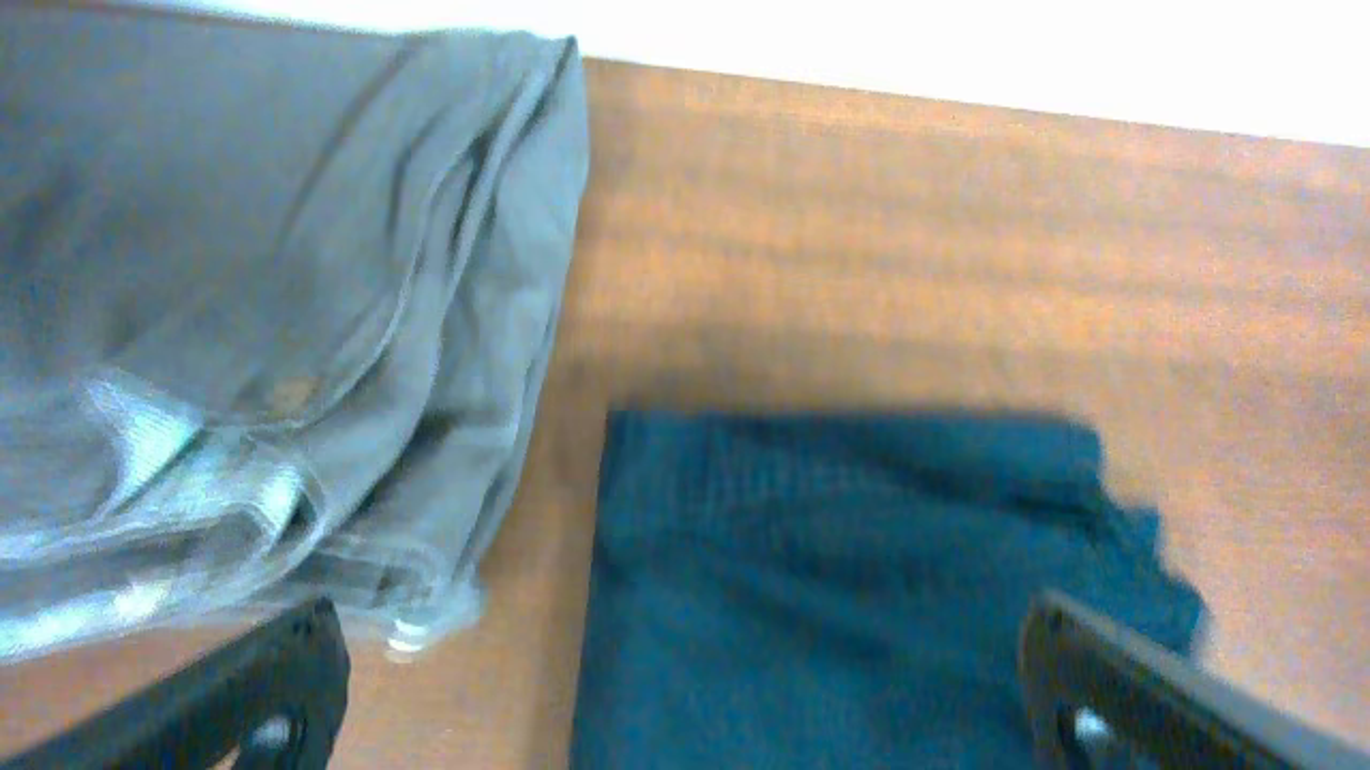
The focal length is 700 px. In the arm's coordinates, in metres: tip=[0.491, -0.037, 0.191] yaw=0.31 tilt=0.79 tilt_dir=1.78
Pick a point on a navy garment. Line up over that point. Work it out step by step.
Navy garment: at (829, 548)
Spot straight below the gripper: (635, 624)
Error right in the image ≈ 0.078 m
Error up in the image ≈ 0.031 m
Image right, in the arm's axes = (cos(yaw), sin(yaw)) = (cos(0.31), sin(0.31)) = (0.952, 0.305)
Image up, in the arm's axes = (-sin(yaw), cos(yaw)) = (-0.305, 0.952)
Move = error right * image right + error up * image up = 0.078 * (0.952, 0.305) + 0.031 * (-0.305, 0.952) = (0.065, 0.053) m
Target = tip + move = (0.491, -0.037) + (0.065, 0.053) = (0.556, 0.016) m
Distance to move = sqrt(0.065^2 + 0.053^2) = 0.084 m
Lined up already (within 0.02 m)? 0.084 >= 0.02, so no
